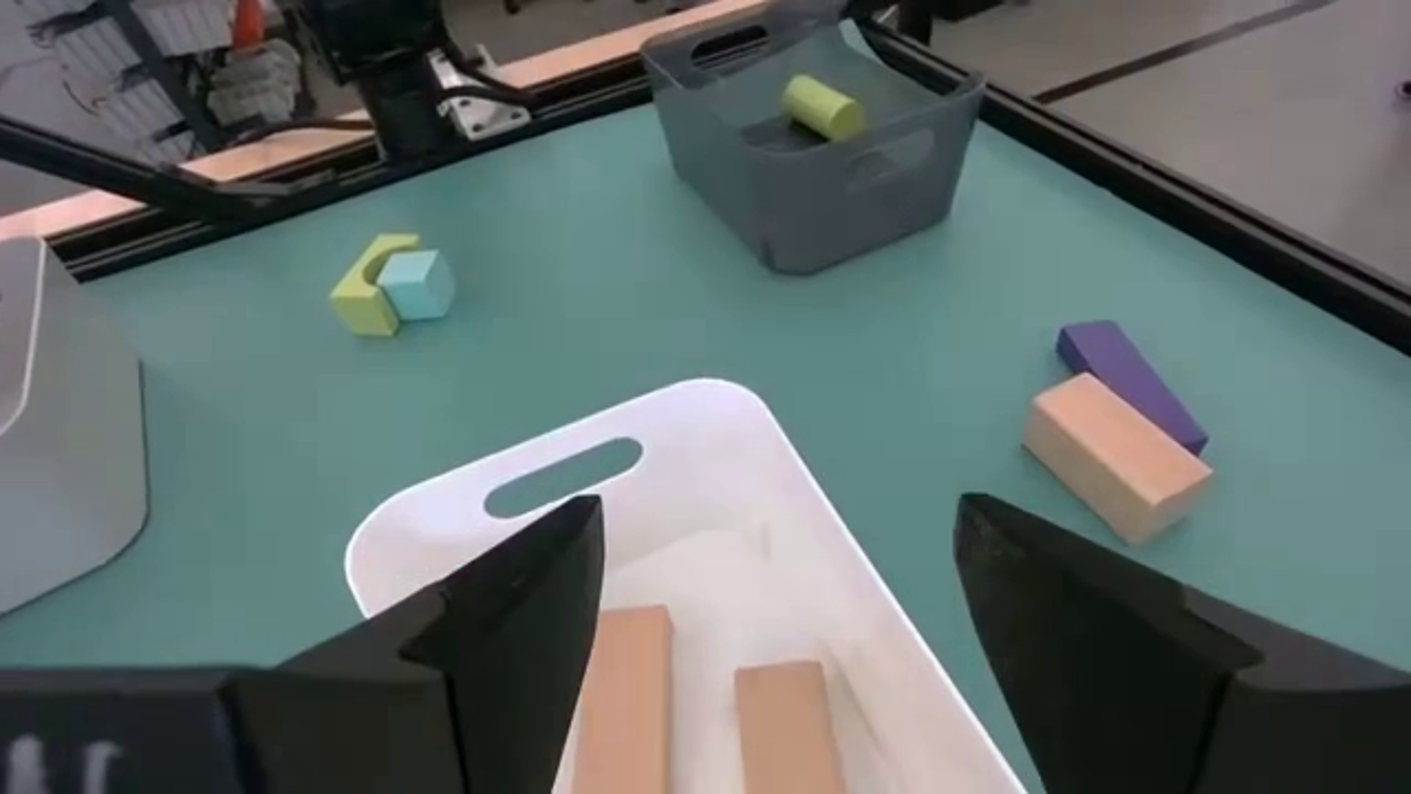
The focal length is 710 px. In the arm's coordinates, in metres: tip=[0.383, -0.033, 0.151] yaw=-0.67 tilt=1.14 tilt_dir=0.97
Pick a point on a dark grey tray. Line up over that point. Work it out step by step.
Dark grey tray: at (814, 162)
Spot straight below the gripper: below the picture
Gap right in the picture: about 0.028 m
Gap up in the picture: about 0.256 m
Picture right, in the arm's axes = (cos(yaw), sin(yaw)) = (cos(-0.67), sin(-0.67)) = (0.784, -0.621)
Picture up, in the arm's axes = (-sin(yaw), cos(yaw)) = (0.621, 0.784)
Move = gap right * picture right + gap up * picture up = 0.028 * (0.784, -0.621) + 0.256 * (0.621, 0.784) = (0.181, 0.183) m
New position = tip + move = (0.383, -0.033) + (0.181, 0.183) = (0.564, 0.150) m
Length of the move = sqrt(0.181^2 + 0.183^2) = 0.257 m
Already lined up (within 0.02 m)? 0.257 >= 0.02, so no
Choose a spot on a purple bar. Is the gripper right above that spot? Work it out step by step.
Purple bar: at (1129, 369)
Spot straight below the gripper: below the picture
Gap right in the picture: about 0.150 m
Gap up in the picture: about 0.158 m
Picture right, in the arm's axes = (cos(yaw), sin(yaw)) = (cos(-0.67), sin(-0.67)) = (0.784, -0.621)
Picture up, in the arm's axes = (-sin(yaw), cos(yaw)) = (0.621, 0.784)
Move = gap right * picture right + gap up * picture up = 0.150 * (0.784, -0.621) + 0.158 * (0.621, 0.784) = (0.216, 0.031) m
New position = tip + move = (0.383, -0.033) + (0.216, 0.031) = (0.599, -0.002) m
Length of the move = sqrt(0.216^2 + 0.031^2) = 0.218 m
Lined up (within 0.02 m)? 0.218 >= 0.02, so no
